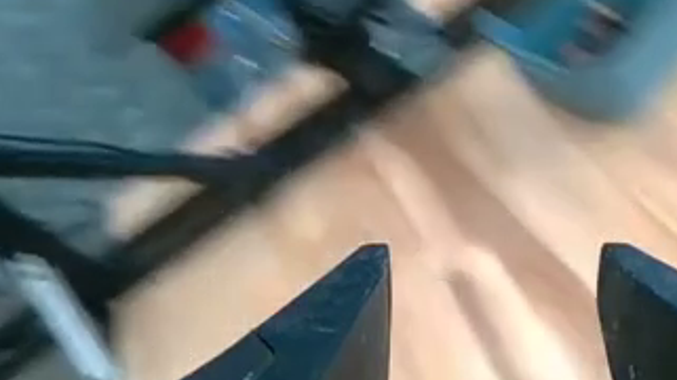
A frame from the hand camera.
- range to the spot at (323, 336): 75 millimeters.
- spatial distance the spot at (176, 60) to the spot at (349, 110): 1762 millimeters.
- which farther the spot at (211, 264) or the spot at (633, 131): The spot at (211, 264).
